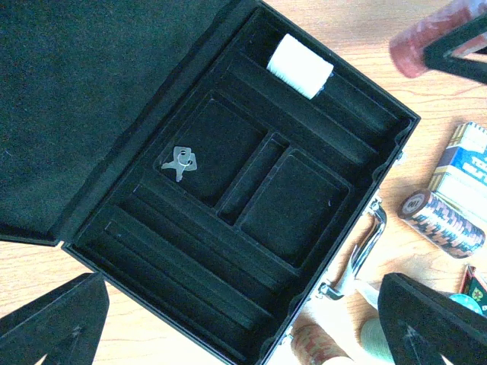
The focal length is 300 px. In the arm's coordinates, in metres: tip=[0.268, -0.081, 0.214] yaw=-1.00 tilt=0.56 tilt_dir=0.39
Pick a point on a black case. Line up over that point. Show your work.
Black case: pixel (224, 250)
Where the gripper would land: (220, 243)
Error right in the image ≈ 0.003 m
Error up in the image ≈ -0.006 m
Image right, in the arm's axes = (cos(yaw), sin(yaw)) = (cos(-1.00), sin(-1.00)) = (0.540, -0.841)
Image up, in the arm's axes = (-sin(yaw), cos(yaw)) = (0.841, 0.540)
Move = error right * image right + error up * image up = 0.003 * (0.540, -0.841) + (-0.006) * (0.841, 0.540) = (-0.003, -0.006) m
Goal = tip + move = (0.268, -0.081) + (-0.003, -0.006) = (0.265, -0.087) m
Distance to move = sqrt((-0.003)^2 + (-0.006)^2) = 0.007 m
Lined up before the move (within 0.02 m)? 0.007 < 0.02, so yes
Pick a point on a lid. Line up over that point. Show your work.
Lid: pixel (87, 66)
Where the gripper would land: (220, 243)
Error right in the image ≈ -0.095 m
Error up in the image ≈ 0.125 m
Image right, in the arm's axes = (cos(yaw), sin(yaw)) = (cos(-1.00), sin(-1.00)) = (0.540, -0.841)
Image up, in the arm's axes = (-sin(yaw), cos(yaw)) = (0.841, 0.540)
Move = error right * image right + error up * image up = -0.095 * (0.540, -0.841) + 0.125 * (0.841, 0.540) = (0.054, 0.147) m
Goal = tip + move = (0.268, -0.081) + (0.054, 0.147) = (0.322, 0.066) m
Distance to move = sqrt(0.054^2 + 0.147^2) = 0.157 m
Lined up before the move (within 0.02 m)? 0.157 >= 0.02, so no
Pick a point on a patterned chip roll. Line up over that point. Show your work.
Patterned chip roll: pixel (423, 211)
Where the gripper would land: (220, 243)
Error right in the image ≈ 0.194 m
Error up in the image ≈ 0.031 m
Image right, in the arm's axes = (cos(yaw), sin(yaw)) = (cos(-1.00), sin(-1.00)) = (0.540, -0.841)
Image up, in the arm's axes = (-sin(yaw), cos(yaw)) = (0.841, 0.540)
Move = error right * image right + error up * image up = 0.194 * (0.540, -0.841) + 0.031 * (0.841, 0.540) = (0.131, -0.146) m
Goal = tip + move = (0.268, -0.081) + (0.131, -0.146) = (0.399, -0.227) m
Distance to move = sqrt(0.131^2 + (-0.146)^2) = 0.196 m
Lined up before the move (within 0.02 m)? 0.196 >= 0.02, so no
